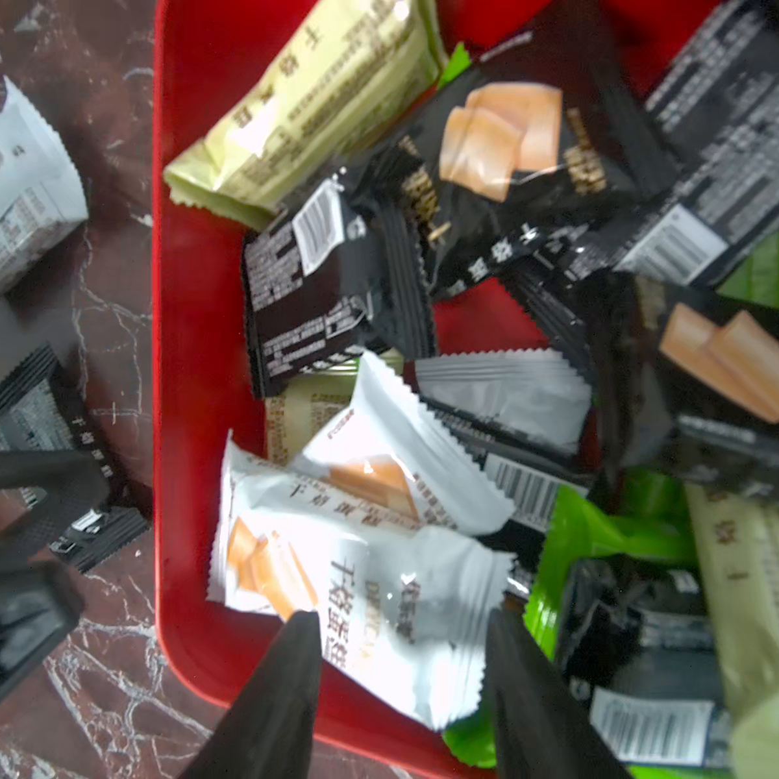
Based on the image, should the gripper go left or right to approach the white packet located at [2, 206]?
Left
To place the black packet located at [32, 415] at the white packet located at [2, 206], would a person move it down or up in the picture?
Up
hey, quick one: which side does the black packet located at [32, 415] need to scoot toward to be centred horizontally in the picture?
Right
Does forward motion of 8.3 inches put the gripper's fingertips on the far side of the point level with the white packet located at [2, 206]?
Yes
